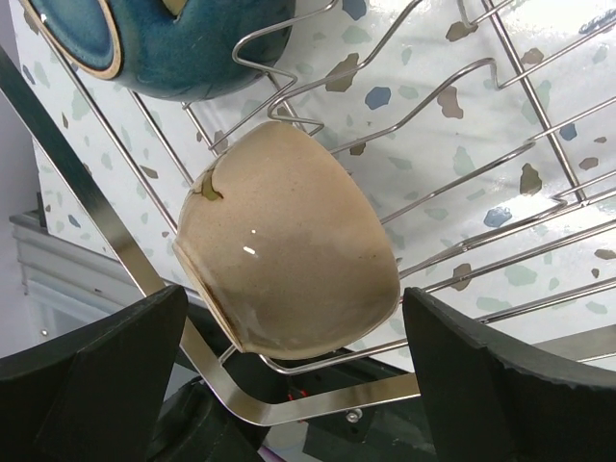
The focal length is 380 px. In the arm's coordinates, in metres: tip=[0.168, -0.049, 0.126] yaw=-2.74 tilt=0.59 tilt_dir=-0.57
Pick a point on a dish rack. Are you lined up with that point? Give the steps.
Dish rack: at (595, 344)
Where the gripper would land: (293, 296)
Error right in the image ≈ 0.109 m
Error up in the image ≈ -0.007 m
Image right, in the arm's axes = (cos(yaw), sin(yaw)) = (cos(-2.74), sin(-2.74)) = (-0.920, -0.391)
Image up, in the arm's axes = (-sin(yaw), cos(yaw)) = (0.391, -0.920)
Move = error right × image right + error up × image up = 0.109 × (-0.920, -0.391) + (-0.007) × (0.391, -0.920) = (-0.103, -0.036) m
Goal = tip + move = (0.168, -0.049) + (-0.103, -0.036) = (0.065, -0.085) m
Distance to move = √((-0.103)² + (-0.036)²) = 0.109 m
Lined up (within 0.02 m)? 0.109 ≥ 0.02, so no
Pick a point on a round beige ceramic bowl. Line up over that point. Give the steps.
Round beige ceramic bowl: at (283, 247)
Where the gripper would land: (293, 296)
Error right in the image ≈ 0.000 m
Error up in the image ≈ 0.023 m
Image right, in the arm's axes = (cos(yaw), sin(yaw)) = (cos(-2.74), sin(-2.74)) = (-0.920, -0.391)
Image up, in the arm's axes = (-sin(yaw), cos(yaw)) = (0.391, -0.920)
Move = error right × image right + error up × image up = 0.000 × (-0.920, -0.391) + 0.023 × (0.391, -0.920) = (0.009, -0.021) m
Goal = tip + move = (0.168, -0.049) + (0.009, -0.021) = (0.177, -0.070) m
Distance to move = √(0.009² + (-0.021)²) = 0.023 m
Lined up before the move (within 0.02 m)? 0.023 ≥ 0.02, so no
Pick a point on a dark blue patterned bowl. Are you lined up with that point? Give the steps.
Dark blue patterned bowl: at (166, 48)
Where the gripper would land: (293, 296)
Error right in the image ≈ -0.055 m
Error up in the image ≈ 0.091 m
Image right, in the arm's axes = (cos(yaw), sin(yaw)) = (cos(-2.74), sin(-2.74)) = (-0.920, -0.391)
Image up, in the arm's axes = (-sin(yaw), cos(yaw)) = (0.391, -0.920)
Move = error right × image right + error up × image up = -0.055 × (-0.920, -0.391) + 0.091 × (0.391, -0.920) = (0.086, -0.062) m
Goal = tip + move = (0.168, -0.049) + (0.086, -0.062) = (0.254, -0.111) m
Distance to move = √(0.086² + (-0.062)²) = 0.106 m
Lined up (within 0.02 m)? 0.106 ≥ 0.02, so no
